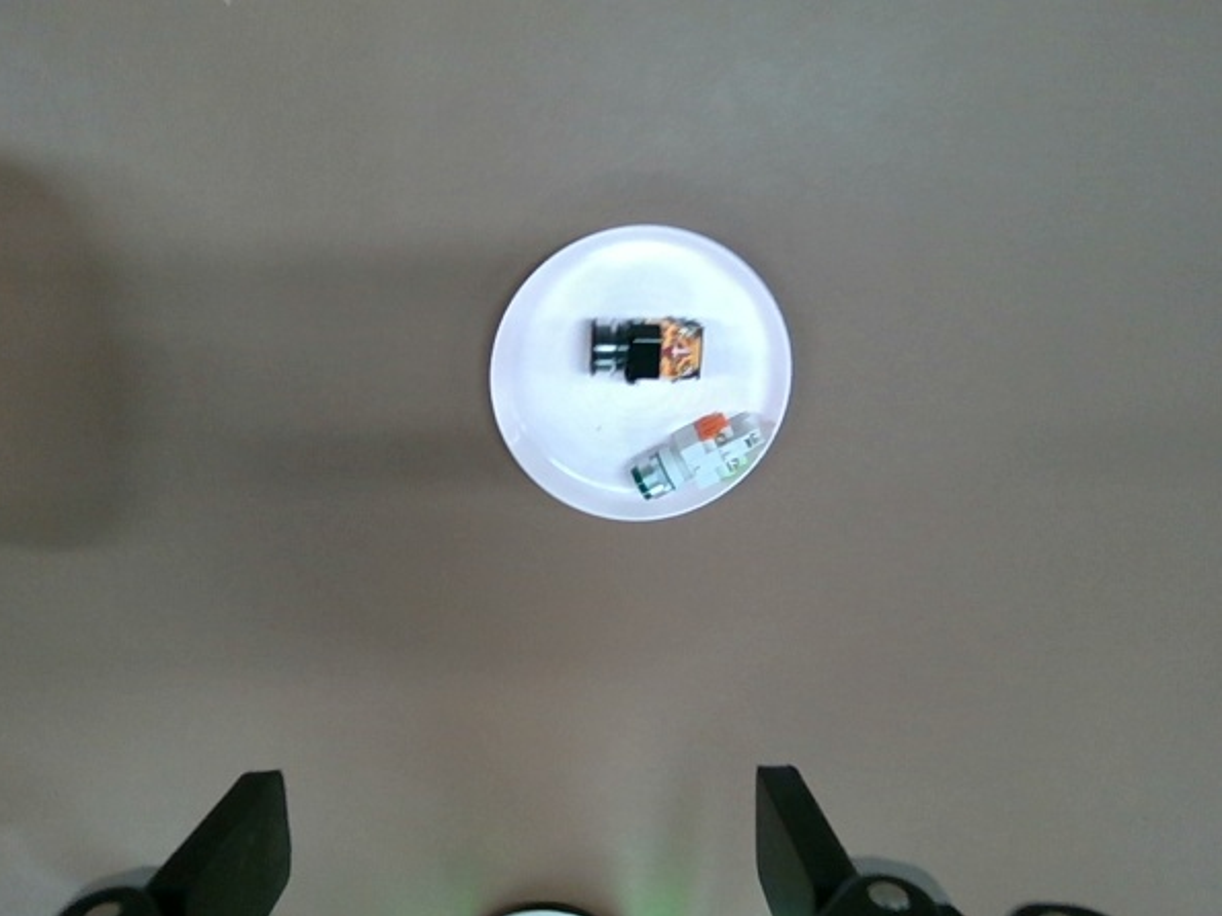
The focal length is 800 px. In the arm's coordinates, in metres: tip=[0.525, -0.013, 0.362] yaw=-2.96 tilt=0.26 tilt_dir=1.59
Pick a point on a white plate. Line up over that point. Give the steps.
White plate: at (576, 428)
Spot straight below the gripper: (573, 379)
Offset right in the image ≈ 0.001 m
Offset up in the image ≈ -0.032 m
Image right, in the arm's axes = (cos(yaw), sin(yaw)) = (cos(-2.96), sin(-2.96)) = (-0.984, -0.181)
Image up, in the arm's axes = (-sin(yaw), cos(yaw)) = (0.181, -0.984)
Move = offset right × image right + offset up × image up = 0.001 × (-0.984, -0.181) + (-0.032) × (0.181, -0.984) = (-0.007, 0.031) m
Target = tip + move = (0.525, -0.013) + (-0.007, 0.031) = (0.518, 0.018) m
Length of the move = √((-0.007)² + 0.031²) = 0.032 m
Lined up before moving (within 0.02 m)? 0.032 ≥ 0.02, so no
